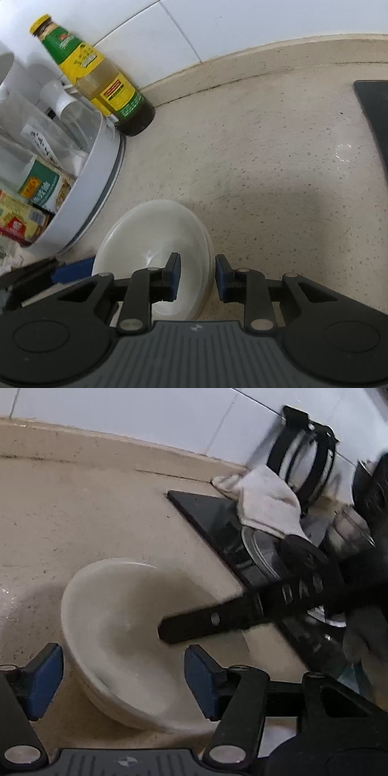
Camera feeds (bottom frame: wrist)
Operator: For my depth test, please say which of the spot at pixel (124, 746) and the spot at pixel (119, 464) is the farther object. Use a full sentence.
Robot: Comparing how far the spot at pixel (124, 746) and the spot at pixel (119, 464) are from the camera, the farther is the spot at pixel (119, 464).
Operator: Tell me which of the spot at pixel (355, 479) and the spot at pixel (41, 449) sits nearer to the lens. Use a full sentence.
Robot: Between the spot at pixel (355, 479) and the spot at pixel (41, 449), the one that comes first in depth is the spot at pixel (41, 449).
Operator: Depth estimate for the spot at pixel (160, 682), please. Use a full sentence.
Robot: The spot at pixel (160, 682) has a depth from the camera of 21.3cm.
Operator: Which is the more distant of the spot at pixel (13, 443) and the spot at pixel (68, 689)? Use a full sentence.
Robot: For the spot at pixel (13, 443) versus the spot at pixel (68, 689), the deeper object is the spot at pixel (13, 443).
